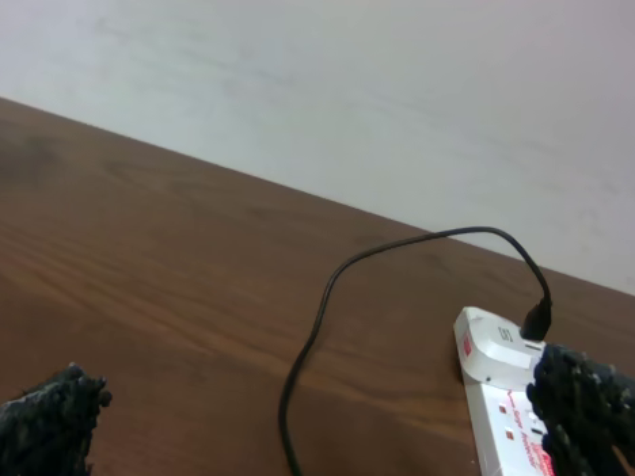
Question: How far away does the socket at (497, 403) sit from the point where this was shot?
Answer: Roughly 0.320 m.

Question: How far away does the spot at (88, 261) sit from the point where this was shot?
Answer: Roughly 0.377 m.

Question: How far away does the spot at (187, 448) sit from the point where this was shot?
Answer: Roughly 0.256 m.

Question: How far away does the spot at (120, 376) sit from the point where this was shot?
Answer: Roughly 0.286 m.

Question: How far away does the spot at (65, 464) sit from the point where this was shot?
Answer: Roughly 0.084 m.

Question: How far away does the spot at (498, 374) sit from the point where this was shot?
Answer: Roughly 0.326 m.

